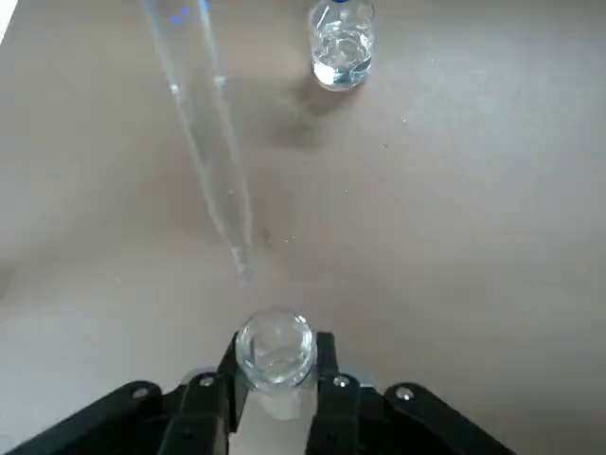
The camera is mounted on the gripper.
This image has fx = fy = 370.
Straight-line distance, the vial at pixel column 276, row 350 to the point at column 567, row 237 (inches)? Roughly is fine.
11 inches
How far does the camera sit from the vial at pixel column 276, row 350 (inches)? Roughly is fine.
5 inches
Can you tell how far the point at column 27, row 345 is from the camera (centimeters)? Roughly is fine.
33 centimeters
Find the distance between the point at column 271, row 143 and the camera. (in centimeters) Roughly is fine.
35 centimeters
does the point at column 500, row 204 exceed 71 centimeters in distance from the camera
no
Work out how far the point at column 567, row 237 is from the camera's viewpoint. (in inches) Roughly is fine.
12 inches
